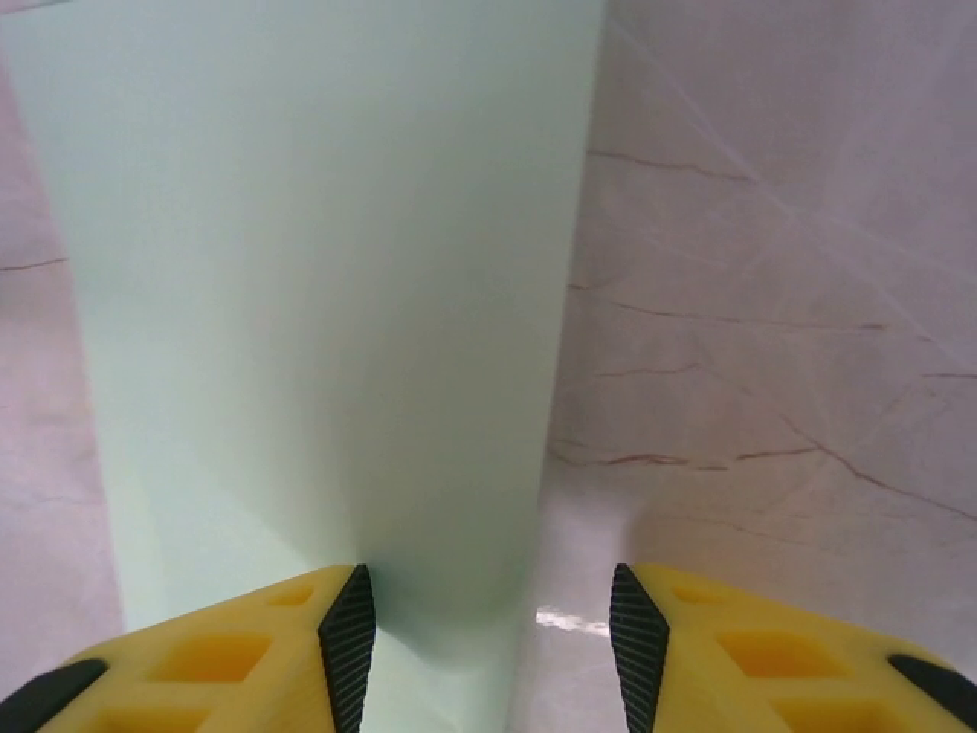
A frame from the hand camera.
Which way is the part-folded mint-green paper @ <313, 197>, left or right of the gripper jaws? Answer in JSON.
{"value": "left"}
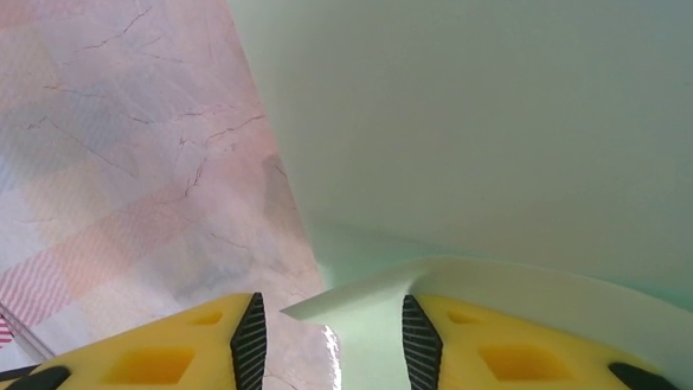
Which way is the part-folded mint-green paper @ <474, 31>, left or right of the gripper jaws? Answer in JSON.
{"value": "right"}
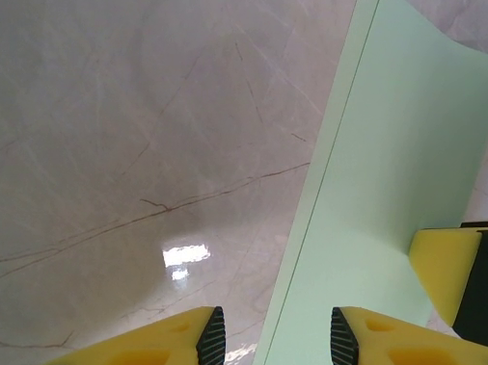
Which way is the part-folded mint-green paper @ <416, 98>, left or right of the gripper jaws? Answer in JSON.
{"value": "right"}
